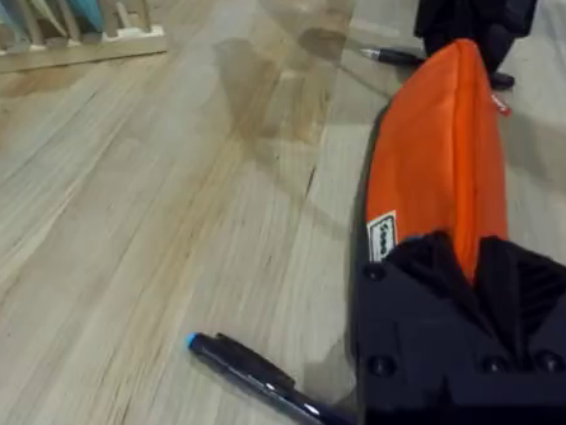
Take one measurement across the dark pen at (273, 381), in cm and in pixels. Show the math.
Physical size ≈ 1.5 cm
Endpoints: (264, 398), (280, 370)
Size in the image = √((280 - 264)² + (398 - 370)²) = 32 px
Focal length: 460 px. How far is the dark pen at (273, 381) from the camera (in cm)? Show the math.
Depth = focal length × physical size / size in the image = 460 × 1.5 / 32 = 21.6 cm
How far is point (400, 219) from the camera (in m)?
0.226
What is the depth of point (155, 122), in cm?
33.3
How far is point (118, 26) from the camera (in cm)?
37.9
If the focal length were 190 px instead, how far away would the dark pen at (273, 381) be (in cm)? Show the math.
Depth = focal length × physical size / size in the image = 190 × 1.5 / 32 = 8.9 cm
